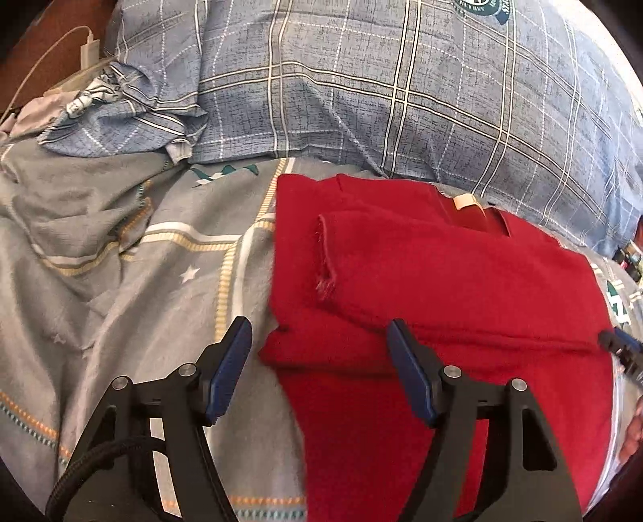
[request] depth of the point at (283, 264)
[mm]
[reply] Approx. 148 millimeters.
[request] For this image, determine the depth of the point at (336, 236). [mm]
[reply] Approx. 151 millimeters.
[request] How far away does the point at (519, 193) sit from the point where this was shot (mm)?
[reply] Approx. 269 millimeters.
